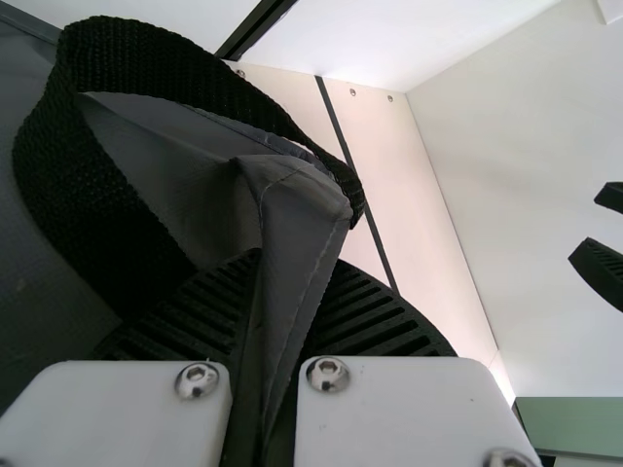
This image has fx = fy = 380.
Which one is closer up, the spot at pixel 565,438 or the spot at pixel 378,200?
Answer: spot at pixel 378,200
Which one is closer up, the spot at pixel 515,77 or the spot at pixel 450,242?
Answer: spot at pixel 515,77
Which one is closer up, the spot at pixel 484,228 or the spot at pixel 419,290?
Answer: spot at pixel 419,290
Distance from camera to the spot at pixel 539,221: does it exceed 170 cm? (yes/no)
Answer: no
